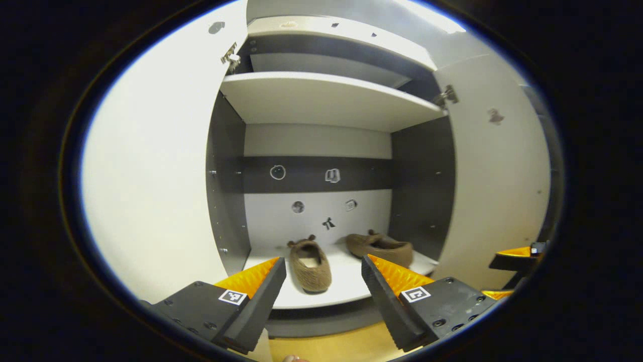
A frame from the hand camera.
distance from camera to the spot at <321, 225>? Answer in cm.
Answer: 48.7 cm.
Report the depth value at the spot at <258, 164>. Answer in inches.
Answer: 16.8 in.
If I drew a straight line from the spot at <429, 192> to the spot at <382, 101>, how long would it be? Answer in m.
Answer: 0.292 m.
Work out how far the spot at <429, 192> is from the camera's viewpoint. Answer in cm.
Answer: 36.8 cm.
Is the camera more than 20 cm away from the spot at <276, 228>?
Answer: Yep.
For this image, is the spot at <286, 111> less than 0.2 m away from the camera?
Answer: Nope.
